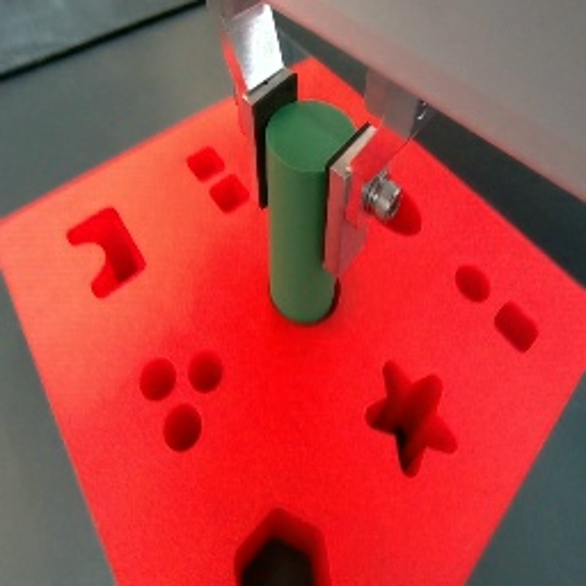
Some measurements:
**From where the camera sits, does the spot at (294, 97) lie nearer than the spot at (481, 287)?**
yes

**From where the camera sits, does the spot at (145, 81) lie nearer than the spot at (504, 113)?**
no

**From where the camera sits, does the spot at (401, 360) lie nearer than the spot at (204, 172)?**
yes

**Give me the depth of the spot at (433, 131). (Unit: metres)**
0.299

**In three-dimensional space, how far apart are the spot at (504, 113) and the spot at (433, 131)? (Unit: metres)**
0.259

